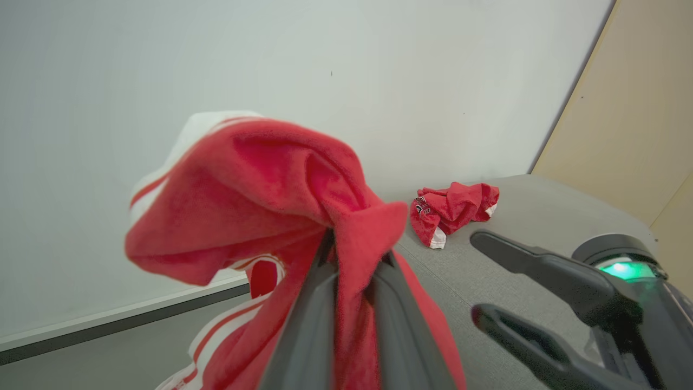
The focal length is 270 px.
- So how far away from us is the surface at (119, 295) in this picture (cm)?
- 56 cm
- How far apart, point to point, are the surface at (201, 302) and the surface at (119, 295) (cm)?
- 18 cm
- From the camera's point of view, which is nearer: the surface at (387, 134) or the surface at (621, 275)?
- the surface at (621, 275)
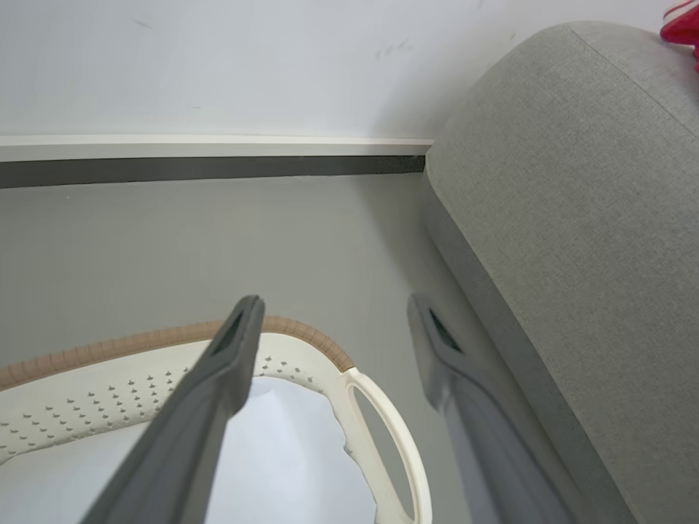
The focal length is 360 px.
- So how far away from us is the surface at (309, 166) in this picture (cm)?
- 57 cm
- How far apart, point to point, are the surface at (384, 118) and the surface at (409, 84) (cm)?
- 6 cm
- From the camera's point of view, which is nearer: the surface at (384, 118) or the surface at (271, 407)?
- the surface at (271, 407)
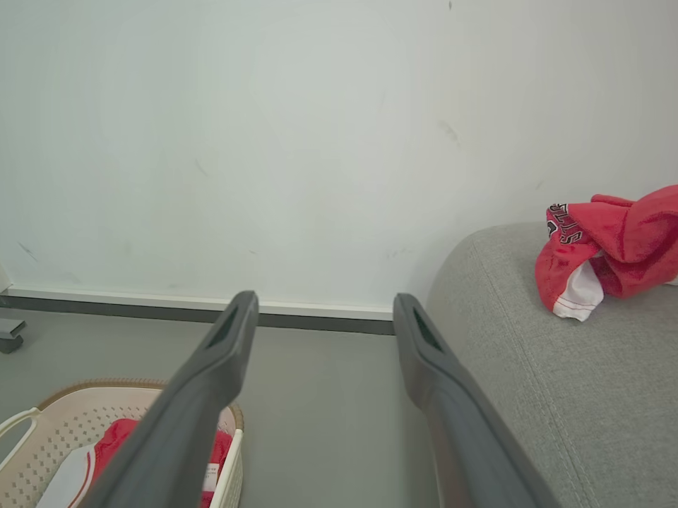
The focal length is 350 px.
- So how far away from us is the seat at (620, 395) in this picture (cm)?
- 23 cm
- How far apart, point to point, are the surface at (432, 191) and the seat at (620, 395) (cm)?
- 43 cm
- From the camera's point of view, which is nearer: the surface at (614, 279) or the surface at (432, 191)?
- the surface at (614, 279)
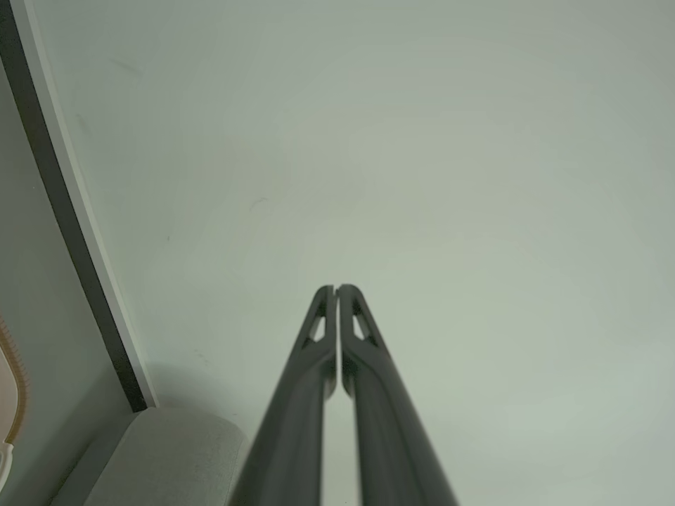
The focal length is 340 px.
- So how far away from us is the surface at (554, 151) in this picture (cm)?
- 57 cm
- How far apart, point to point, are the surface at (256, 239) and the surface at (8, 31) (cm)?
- 48 cm
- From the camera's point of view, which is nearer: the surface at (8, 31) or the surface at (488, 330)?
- the surface at (8, 31)
